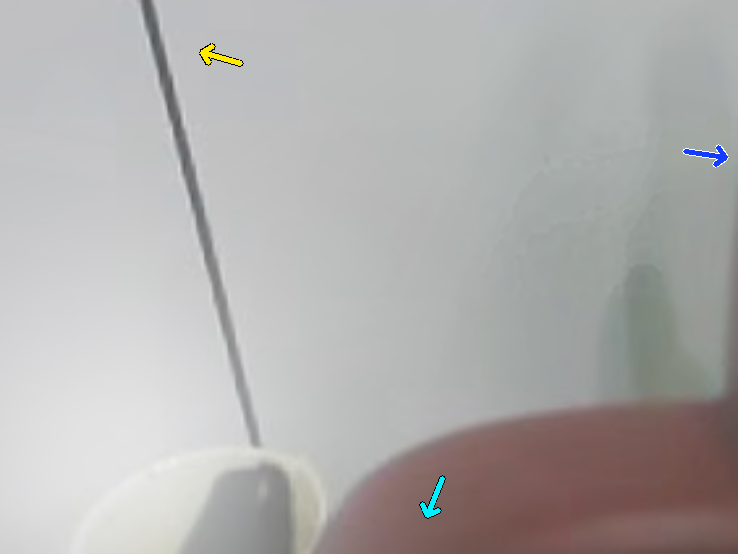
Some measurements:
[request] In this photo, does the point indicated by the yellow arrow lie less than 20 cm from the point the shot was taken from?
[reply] No.
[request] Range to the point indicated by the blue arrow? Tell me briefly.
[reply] About 53.0 cm.
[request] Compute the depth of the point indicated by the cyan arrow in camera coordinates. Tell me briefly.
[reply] 8.7 cm from the camera.
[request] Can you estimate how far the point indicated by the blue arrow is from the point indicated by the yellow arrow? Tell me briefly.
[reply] About 20.6 cm apart.
